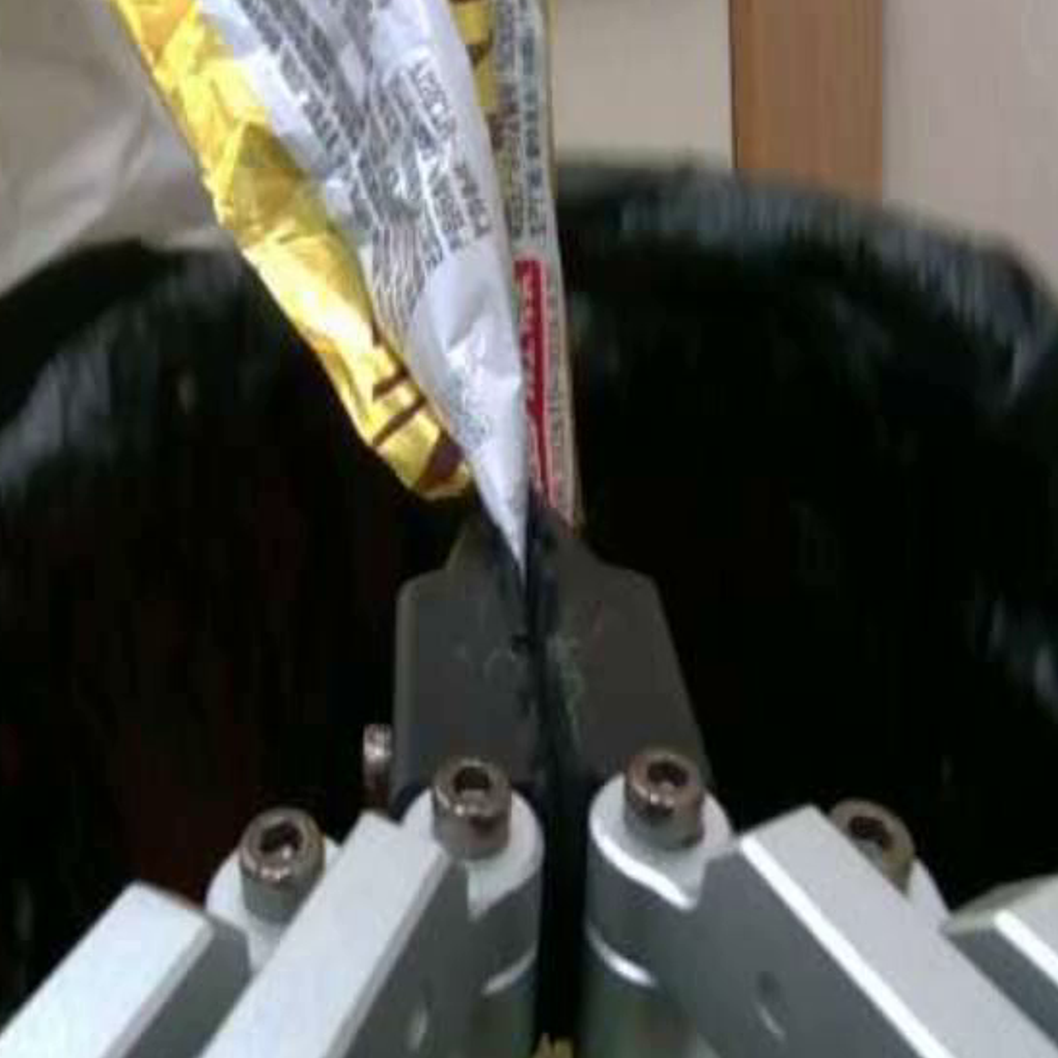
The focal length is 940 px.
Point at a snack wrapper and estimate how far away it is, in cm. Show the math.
Location: (313, 184)
Opposite edges: (234, 234), (479, 106)
Size in pixels = √((479 − 234)² + (234 − 106)²) = 276 px
Actual size ≈ 3.6 cm
Depth = focal length × actual size ÷ size in pixels = 940 × 3.6 ÷ 276 = 12.3 cm
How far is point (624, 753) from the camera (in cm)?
9.8
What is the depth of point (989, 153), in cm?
75.6
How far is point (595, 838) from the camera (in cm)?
9.0
